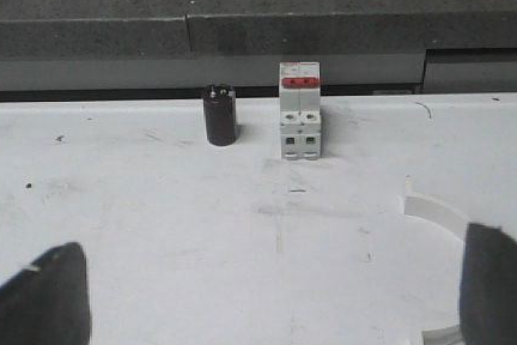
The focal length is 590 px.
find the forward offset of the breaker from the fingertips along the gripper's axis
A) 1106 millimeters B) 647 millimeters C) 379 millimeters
C
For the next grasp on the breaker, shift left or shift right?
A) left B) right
B
